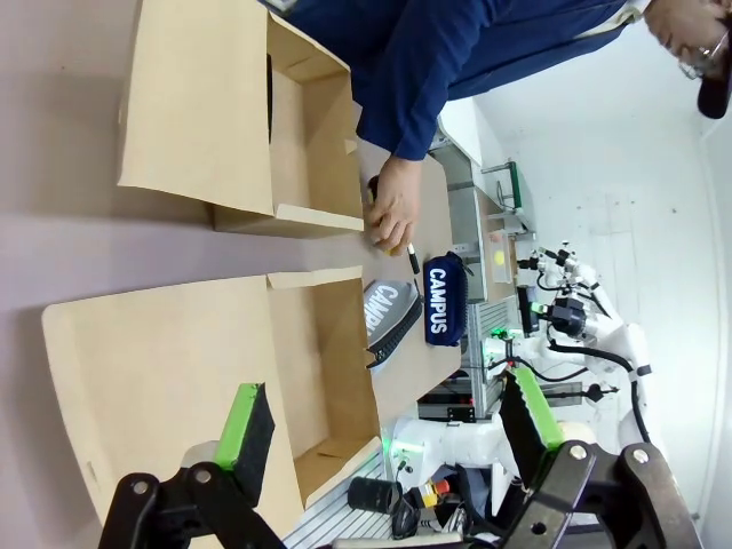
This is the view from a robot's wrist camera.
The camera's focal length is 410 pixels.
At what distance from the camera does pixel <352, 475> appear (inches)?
34.7 in from the camera.
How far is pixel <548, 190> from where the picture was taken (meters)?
Roughly 3.243 m from the viewpoint.
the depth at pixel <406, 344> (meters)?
I'd say 0.840 m.
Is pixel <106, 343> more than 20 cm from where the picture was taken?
Yes.
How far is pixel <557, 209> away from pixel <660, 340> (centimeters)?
Close to 139.9 cm.
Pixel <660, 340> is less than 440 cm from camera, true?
Yes.
